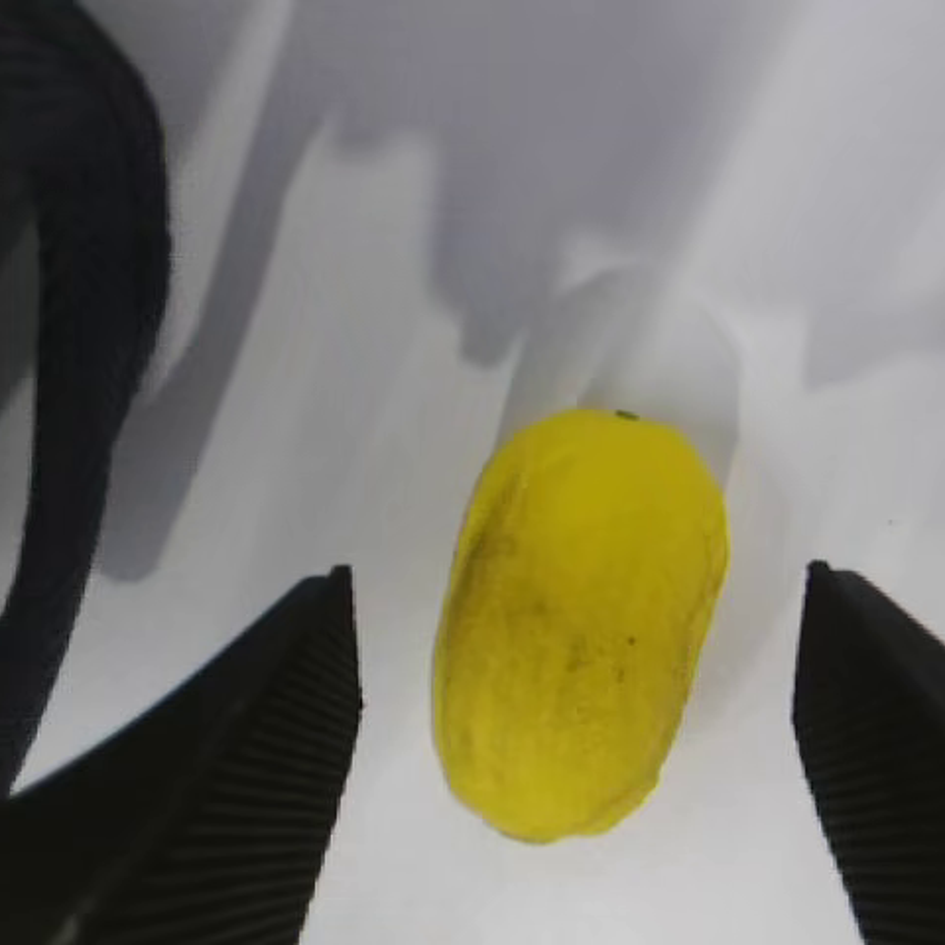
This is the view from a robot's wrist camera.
**Question:** I need the approach-axis distance from the fingertips to the lemon at <581, 623>.
**Answer:** 1.6 cm

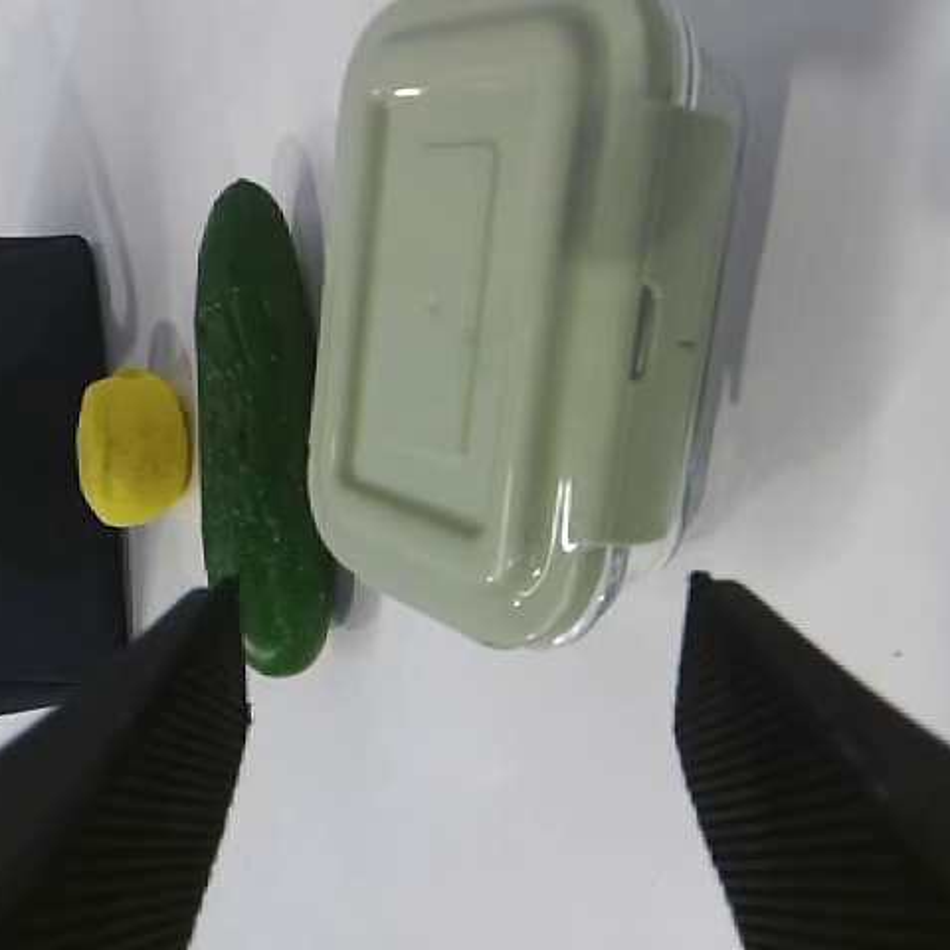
**Question:** I need the approach-axis distance from the fingertips to the lunch box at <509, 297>.
**Answer:** 9.1 cm

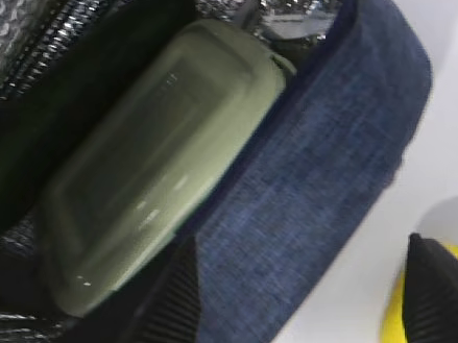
**Question:** I need the approach-axis distance from the fingertips to the lemon at <396, 337>.
**Answer:** 9.5 cm

